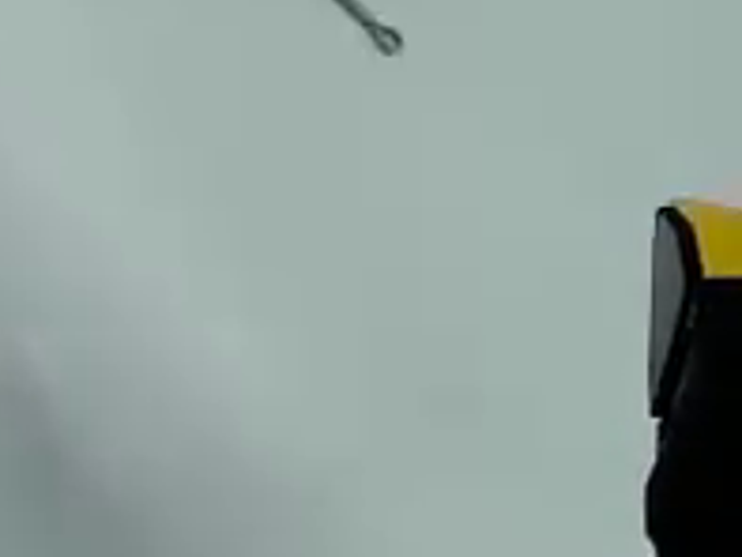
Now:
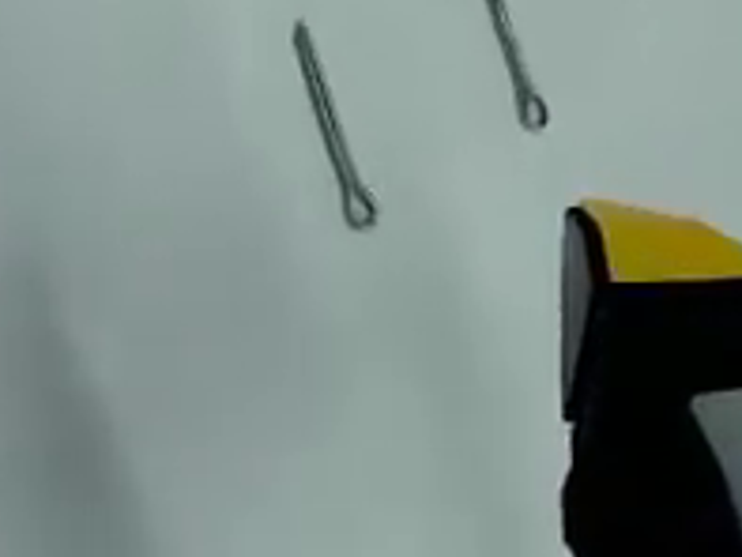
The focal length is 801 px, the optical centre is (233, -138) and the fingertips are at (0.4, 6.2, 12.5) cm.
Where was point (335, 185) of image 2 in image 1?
[362, 31]
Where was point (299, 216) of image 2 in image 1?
[346, 61]
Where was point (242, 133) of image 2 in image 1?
[282, 22]
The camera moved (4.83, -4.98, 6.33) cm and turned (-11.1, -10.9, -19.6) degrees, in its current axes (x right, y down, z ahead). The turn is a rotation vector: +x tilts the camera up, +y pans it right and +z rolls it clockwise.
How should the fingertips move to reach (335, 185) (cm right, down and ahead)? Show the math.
Match in image 1: (362, 31)
Lens distortion: large, but it mostly cancels out here
Without the rotation = (362, 31) rotated by (11.1, 10.9, 19.6) degrees = (477, -60)
Disparity in y = -60 - 185 = -245 px
Pixels from centre = -60 - (-138) = 78 px
Depth = (focal length * move down - pixels from centre * move ahead) / disparity = (801 * (-4.98) - 78 * 6.33) / (-245) = (-3988.98 - 493.74) / (-245) = -4482.72 / (-245) = 18.3 cm
Right of the camera ~ 2.5 cm
Down from the camera ~ 7.9 cm
From the fingertips = (right, down, depth) - fingertips = (2.5, 7.9, 18.3) - (0.4, 6.2, 12.5) = (2.1, 1.7, 5.8) cm
Between the fingers? no
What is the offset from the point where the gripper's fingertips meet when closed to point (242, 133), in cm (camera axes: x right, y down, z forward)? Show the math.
Match in image 1: (282, 22)
Lens distortion: small
Without the rotation = (282, 22) rotated by (11.1, 10.9, 19.6) degrees = (402, -98)
Disparity in y = -98 - 133 = -231 px
Pixels from centre = -98 - (-138) = 40 px
Depth = (focal length * move down - pixels from centre * move ahead) / disparity = (801 * (-4.98) - 40 * 6.33) / (-231) = (-3988.98 - 253.2) / (-231) = -4242.18 / (-231) = 18.4 cm
Right of the camera ~ 0.2 cm
Down from the camera ~ 6.5 cm
From the fingertips = (right, down, depth) - fingertips = (0.2, 6.5, 18.4) - (0.4, 6.2, 12.5) = (-0.2, 0.3, 5.9) cm
Between the fingers? no
